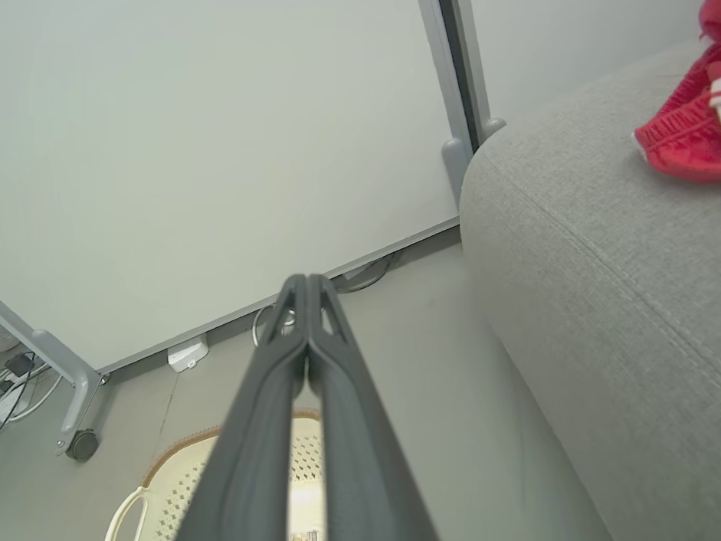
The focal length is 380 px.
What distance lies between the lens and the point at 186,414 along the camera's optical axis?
736 millimetres

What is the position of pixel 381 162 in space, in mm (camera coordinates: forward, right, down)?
(687, 35, -195)

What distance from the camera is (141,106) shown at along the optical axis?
21.49 inches

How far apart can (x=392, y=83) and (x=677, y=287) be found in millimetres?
521

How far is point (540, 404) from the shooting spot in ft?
1.31

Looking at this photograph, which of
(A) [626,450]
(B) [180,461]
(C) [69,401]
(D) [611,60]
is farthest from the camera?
(C) [69,401]

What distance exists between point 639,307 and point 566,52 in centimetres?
59.9

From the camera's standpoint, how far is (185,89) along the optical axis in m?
0.55

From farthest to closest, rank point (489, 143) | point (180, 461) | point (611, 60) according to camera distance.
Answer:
point (611, 60), point (180, 461), point (489, 143)

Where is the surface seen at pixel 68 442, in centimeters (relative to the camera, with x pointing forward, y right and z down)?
(69.7, -60.4, 36.0)

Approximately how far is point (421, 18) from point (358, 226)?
0.36 meters

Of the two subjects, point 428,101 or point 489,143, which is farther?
point 428,101

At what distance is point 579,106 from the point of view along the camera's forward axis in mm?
378

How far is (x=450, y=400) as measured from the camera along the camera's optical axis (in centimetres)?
58.4

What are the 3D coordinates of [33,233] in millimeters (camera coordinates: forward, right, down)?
(614, -606, -69)

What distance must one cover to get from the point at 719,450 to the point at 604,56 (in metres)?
0.70

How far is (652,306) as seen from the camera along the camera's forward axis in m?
0.22

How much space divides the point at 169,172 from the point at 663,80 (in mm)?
649

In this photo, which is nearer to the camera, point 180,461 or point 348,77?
point 180,461

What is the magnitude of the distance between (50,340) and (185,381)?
1.031 feet

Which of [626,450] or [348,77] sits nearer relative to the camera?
[626,450]

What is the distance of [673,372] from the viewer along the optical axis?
0.20 meters

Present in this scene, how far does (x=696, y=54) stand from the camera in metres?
0.36
